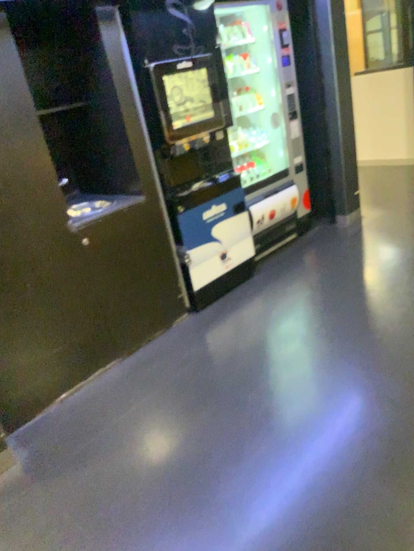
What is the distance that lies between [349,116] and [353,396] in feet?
8.51

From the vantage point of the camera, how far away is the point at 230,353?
2.54m

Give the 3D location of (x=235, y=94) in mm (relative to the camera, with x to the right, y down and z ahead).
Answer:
(218, -1314, 3492)

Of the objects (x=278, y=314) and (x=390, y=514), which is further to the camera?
(x=278, y=314)

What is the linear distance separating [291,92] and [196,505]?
127 inches

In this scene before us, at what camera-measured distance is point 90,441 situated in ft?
6.85

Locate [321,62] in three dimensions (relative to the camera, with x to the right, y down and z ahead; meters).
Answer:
(0.91, -1.64, 3.67)

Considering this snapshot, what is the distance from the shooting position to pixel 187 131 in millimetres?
2766

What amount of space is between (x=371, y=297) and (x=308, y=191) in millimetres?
1530

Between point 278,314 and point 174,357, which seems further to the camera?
point 278,314

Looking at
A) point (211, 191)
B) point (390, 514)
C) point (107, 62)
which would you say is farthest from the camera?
point (211, 191)

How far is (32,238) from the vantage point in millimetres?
2221

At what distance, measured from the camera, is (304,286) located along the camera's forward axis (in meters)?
3.11

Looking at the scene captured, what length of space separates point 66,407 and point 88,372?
24 cm

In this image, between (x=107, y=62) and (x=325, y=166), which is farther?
(x=325, y=166)

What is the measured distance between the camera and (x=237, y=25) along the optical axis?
335cm

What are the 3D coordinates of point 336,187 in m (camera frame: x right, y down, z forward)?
(1.10, -0.70, 3.93)

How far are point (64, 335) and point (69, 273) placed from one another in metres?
0.33

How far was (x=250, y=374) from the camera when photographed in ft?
7.60

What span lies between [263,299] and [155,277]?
0.73 meters

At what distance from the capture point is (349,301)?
110 inches

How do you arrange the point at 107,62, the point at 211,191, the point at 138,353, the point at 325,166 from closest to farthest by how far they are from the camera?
the point at 107,62
the point at 138,353
the point at 211,191
the point at 325,166

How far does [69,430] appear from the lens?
86.1 inches
